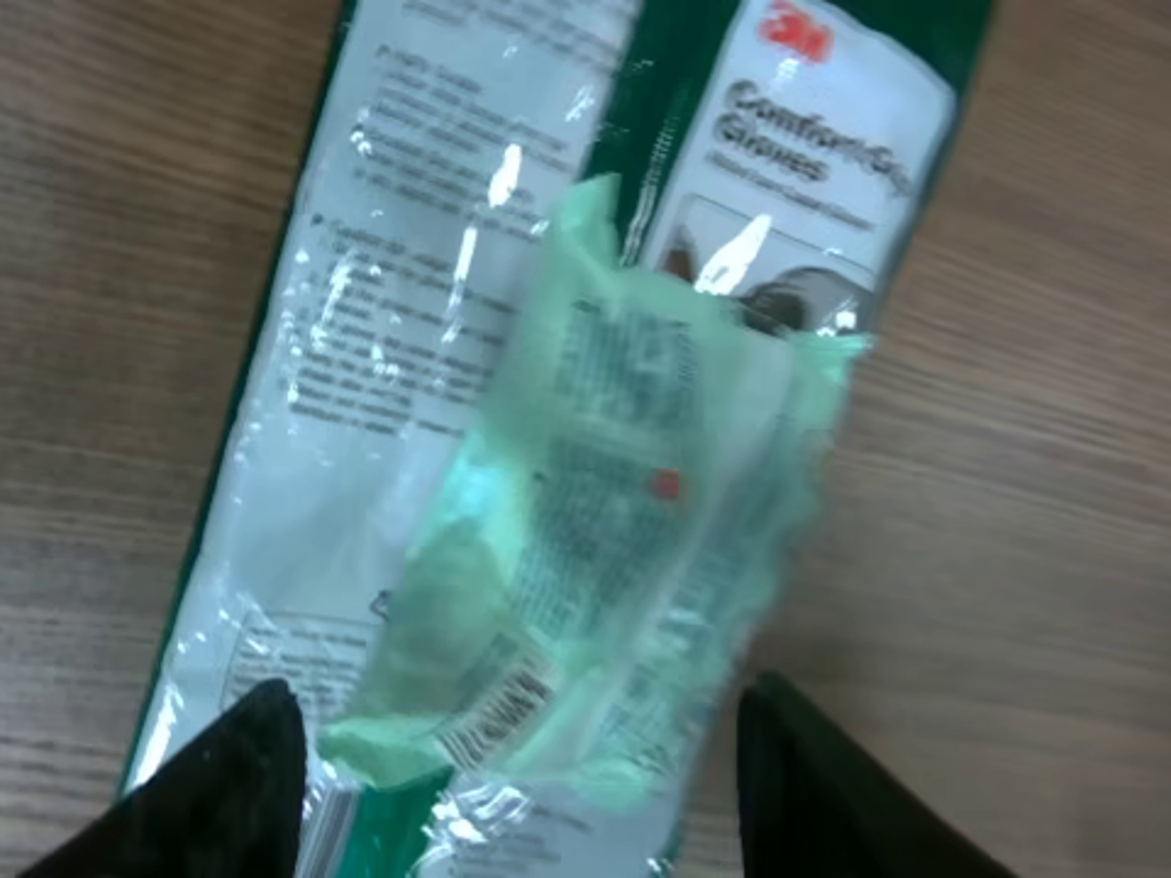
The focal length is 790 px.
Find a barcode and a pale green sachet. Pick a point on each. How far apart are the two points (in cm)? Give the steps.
Barcode: at (518, 696), depth ≈ 14.5 cm
Pale green sachet: at (584, 596), depth ≈ 14.7 cm
Offset across the image ≈ 2.2 cm
Depth offset = 14.7 − 14.5 = 0.2 cm
Distance = √(offset across the image² + depth offset²) = √(2.2² + 0.2²) = 2.2 cm
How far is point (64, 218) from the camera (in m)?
0.151
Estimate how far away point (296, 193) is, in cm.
14.8
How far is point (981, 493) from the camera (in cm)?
21.7
